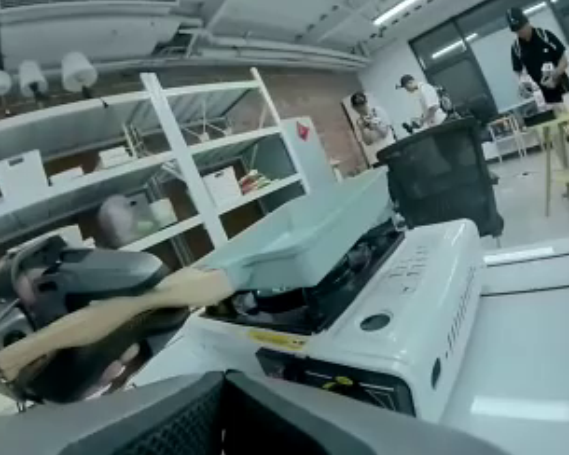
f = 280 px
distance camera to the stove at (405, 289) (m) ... 0.24
